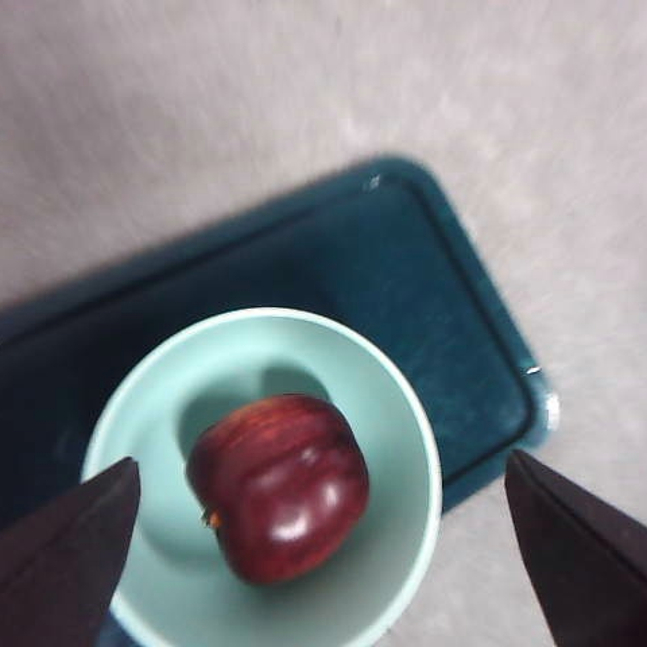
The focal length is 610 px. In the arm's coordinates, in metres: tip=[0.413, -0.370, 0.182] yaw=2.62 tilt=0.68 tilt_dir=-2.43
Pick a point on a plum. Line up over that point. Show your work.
Plum: pixel (278, 487)
Going straight down, the gripper lands at: (259, 483)
Gap right in the image ~ 0.006 m
Gap up in the image ~ -0.002 m
Image right, in the arm's axes = (cos(yaw), sin(yaw)) = (cos(2.62), sin(2.62)) = (-0.867, 0.498)
Image up, in the arm's axes = (-sin(yaw), cos(yaw)) = (-0.498, -0.867)
Move = gap right * image right + gap up * image up = 0.006 * (-0.867, 0.498) + (-0.002) * (-0.498, -0.867) = (-0.004, 0.005) m
New position = tip + move = (0.413, -0.370) + (-0.004, 0.005) = (0.409, -0.365) m
Distance to move = sqrt((-0.004)**2 + 0.005**2) = 0.006 m
Lined up to begin with (within 0.02 m)? 0.006 < 0.02, so yes
